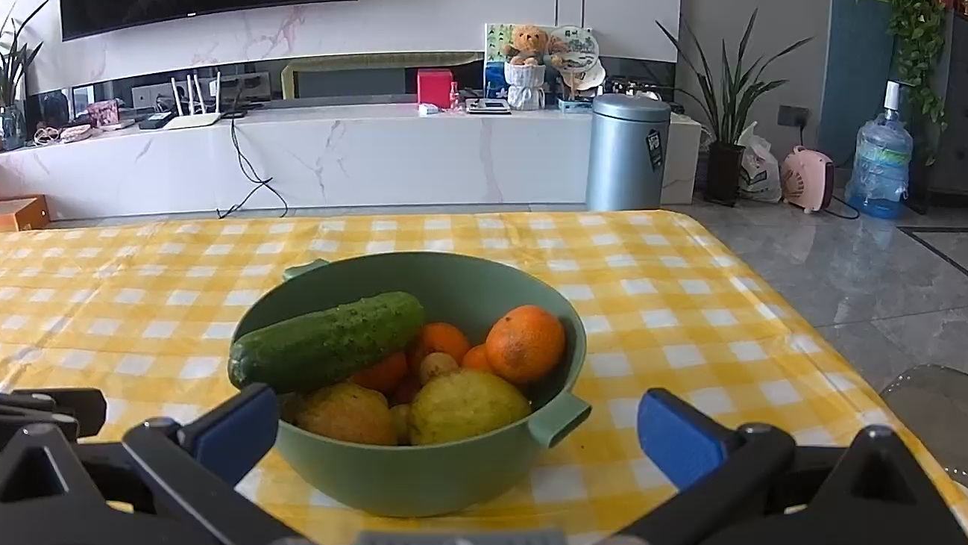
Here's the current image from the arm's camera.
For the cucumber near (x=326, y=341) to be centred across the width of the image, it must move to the right.
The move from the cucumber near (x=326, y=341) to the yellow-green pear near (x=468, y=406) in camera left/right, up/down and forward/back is 2.8 in right, 1.4 in down and 0.3 in forward.
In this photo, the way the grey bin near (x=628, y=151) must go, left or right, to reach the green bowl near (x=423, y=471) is left.
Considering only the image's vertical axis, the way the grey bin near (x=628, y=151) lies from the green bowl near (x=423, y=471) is up.
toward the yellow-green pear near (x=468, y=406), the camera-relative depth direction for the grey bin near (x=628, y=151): closer
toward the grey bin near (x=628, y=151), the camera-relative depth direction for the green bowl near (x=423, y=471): farther
